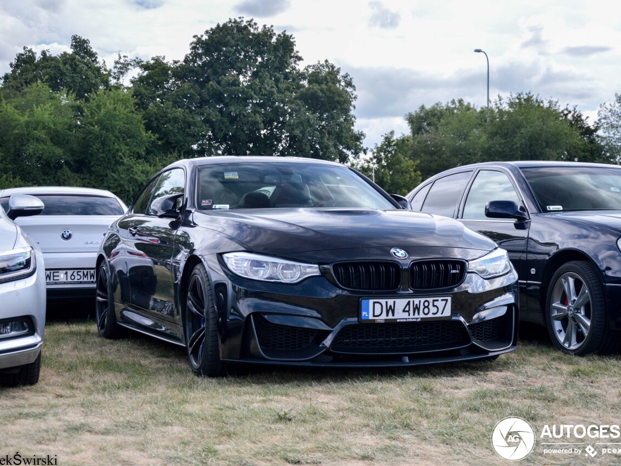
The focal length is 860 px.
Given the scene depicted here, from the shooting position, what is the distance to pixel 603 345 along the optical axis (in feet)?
19.6

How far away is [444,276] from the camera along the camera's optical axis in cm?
530

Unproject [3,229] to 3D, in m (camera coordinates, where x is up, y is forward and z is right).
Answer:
(0.02, 5.05, -1.81)

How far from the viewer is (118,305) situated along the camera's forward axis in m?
7.28

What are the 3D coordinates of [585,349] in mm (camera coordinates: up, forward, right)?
(-820, 6057, 1945)

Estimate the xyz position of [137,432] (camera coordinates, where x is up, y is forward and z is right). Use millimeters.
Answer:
(-906, 3901, -787)

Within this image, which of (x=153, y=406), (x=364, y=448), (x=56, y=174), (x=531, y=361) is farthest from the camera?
(x=56, y=174)

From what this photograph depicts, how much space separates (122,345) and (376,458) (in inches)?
166

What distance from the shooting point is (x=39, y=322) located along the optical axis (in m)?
4.98

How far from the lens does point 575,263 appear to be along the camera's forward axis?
6252 millimetres

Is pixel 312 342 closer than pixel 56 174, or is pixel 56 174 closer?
pixel 312 342

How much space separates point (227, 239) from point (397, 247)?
1.04 m

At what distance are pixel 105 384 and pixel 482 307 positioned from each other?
2380 millimetres

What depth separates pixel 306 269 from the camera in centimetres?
505

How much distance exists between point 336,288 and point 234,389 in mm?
828

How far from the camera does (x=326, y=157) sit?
5503 centimetres

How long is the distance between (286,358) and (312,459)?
1.61 m

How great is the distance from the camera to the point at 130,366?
5982 millimetres

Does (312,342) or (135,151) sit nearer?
(312,342)

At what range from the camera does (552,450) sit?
359 cm

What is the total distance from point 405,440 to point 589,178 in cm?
438

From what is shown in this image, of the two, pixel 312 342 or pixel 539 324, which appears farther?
pixel 539 324

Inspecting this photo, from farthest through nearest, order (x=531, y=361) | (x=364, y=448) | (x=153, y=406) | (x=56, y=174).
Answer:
1. (x=56, y=174)
2. (x=531, y=361)
3. (x=153, y=406)
4. (x=364, y=448)
